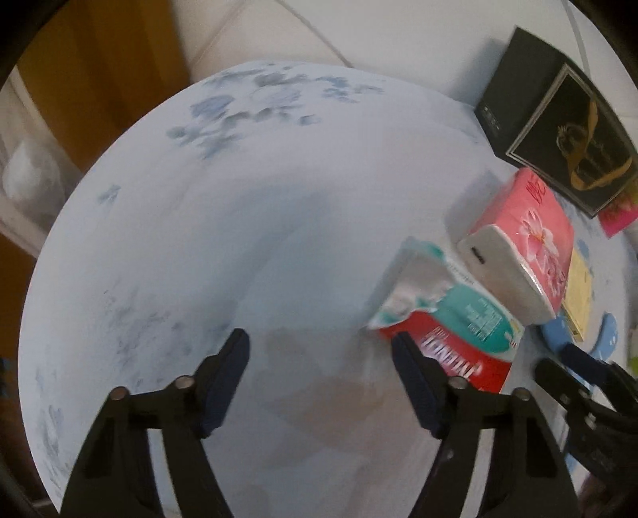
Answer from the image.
distance camera to the red-green packet near 451,331: 12.6 centimeters
the round counter near 247,223 range from camera: 16.5 centimeters
pixel 402,173 camera depth: 19.1 centimeters
depth difference (pixel 400,462 farther than pixel 207,413): 5.1 centimeters
pixel 322,384 camera depth: 13.1 centimeters
pixel 223,389 observed depth: 7.8 centimeters
pixel 160,131 range from camera: 20.5 centimeters
